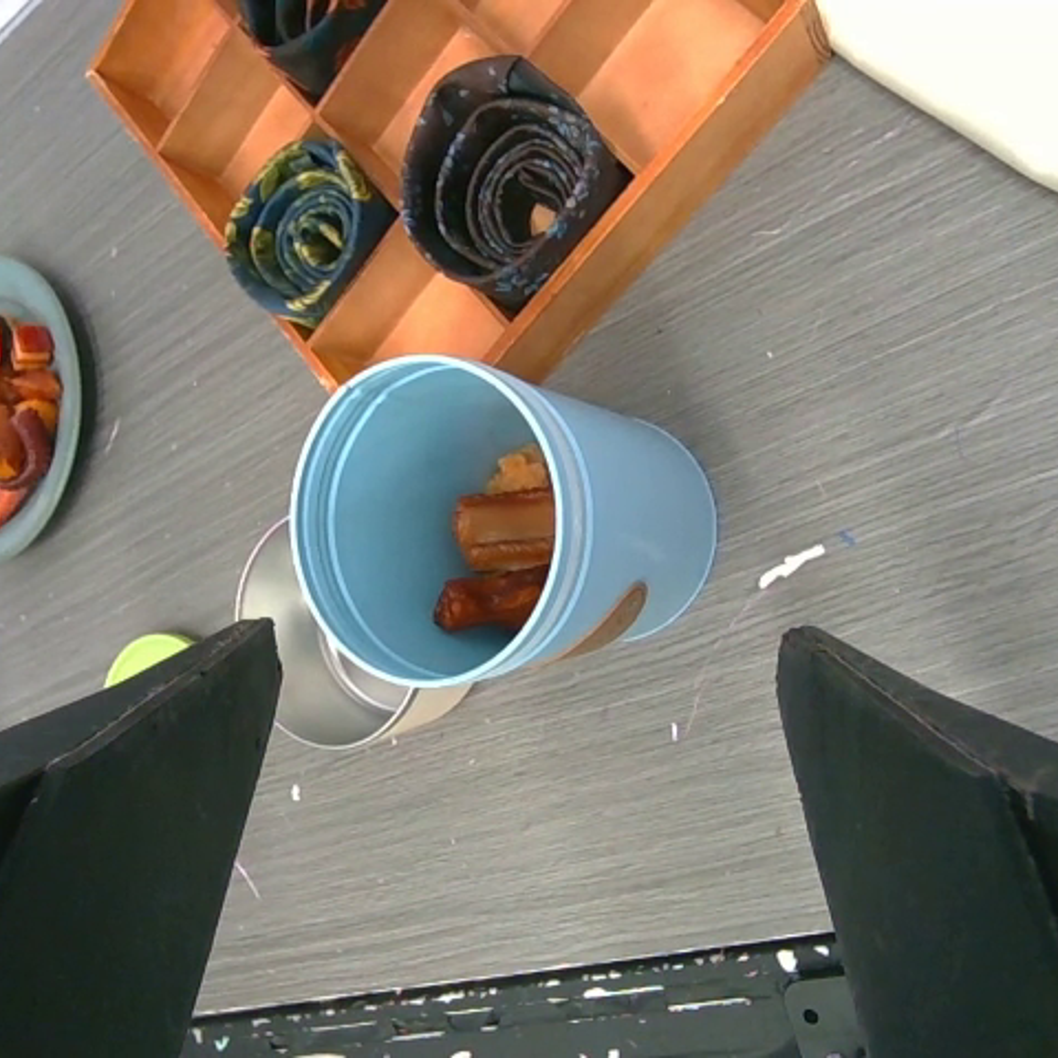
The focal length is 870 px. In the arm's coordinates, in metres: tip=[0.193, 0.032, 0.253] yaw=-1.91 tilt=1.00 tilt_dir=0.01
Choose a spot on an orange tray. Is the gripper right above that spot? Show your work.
Orange tray: at (684, 82)
Spot straight below the gripper: (803, 599)
Gap right in the picture ~ -0.046 m
Gap up in the picture ~ 0.233 m
Picture right, in the arm's axes = (cos(yaw), sin(yaw)) = (cos(-1.91), sin(-1.91)) = (-0.333, -0.943)
Picture up, in the arm's axes = (-sin(yaw), cos(yaw)) = (0.943, -0.333)
Move = gap right * picture right + gap up * picture up = -0.046 * (-0.333, -0.943) + 0.233 * (0.943, -0.333) = (0.235, -0.034) m
Goal = tip + move = (0.193, 0.032) + (0.235, -0.034) = (0.428, -0.002) m
Distance to move = sqrt(0.235**2 + (-0.034)**2) = 0.237 m
Lined up (within 0.02 m)? 0.237 >= 0.02, so no
